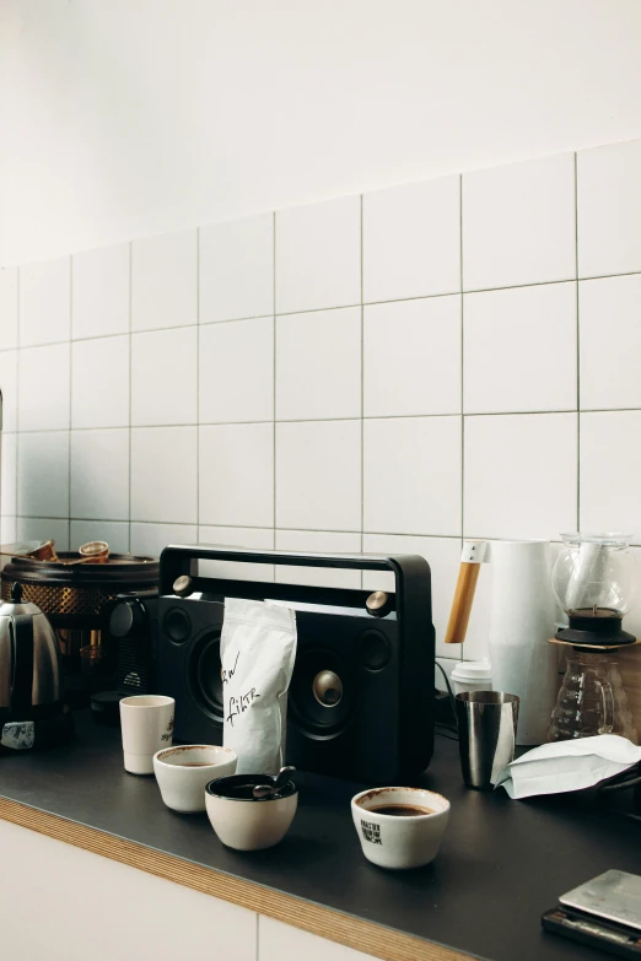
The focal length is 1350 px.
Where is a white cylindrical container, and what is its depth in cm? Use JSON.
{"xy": [523, 633], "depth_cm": 163.2}
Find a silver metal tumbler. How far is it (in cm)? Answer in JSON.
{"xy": [485, 735], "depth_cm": 149.4}
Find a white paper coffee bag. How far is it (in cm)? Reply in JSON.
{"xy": [257, 681], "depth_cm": 148.6}
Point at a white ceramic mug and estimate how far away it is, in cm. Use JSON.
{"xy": [399, 829], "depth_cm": 126.0}
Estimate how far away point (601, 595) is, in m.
1.599
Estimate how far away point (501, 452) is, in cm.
175.7
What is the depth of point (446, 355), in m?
1.805
